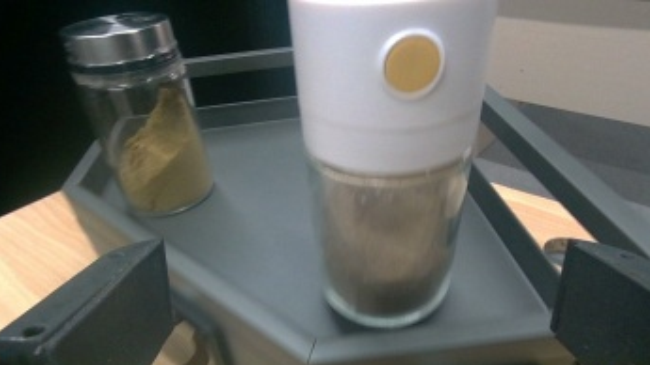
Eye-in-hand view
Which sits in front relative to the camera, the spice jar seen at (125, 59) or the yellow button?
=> yellow button
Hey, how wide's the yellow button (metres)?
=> 0.014
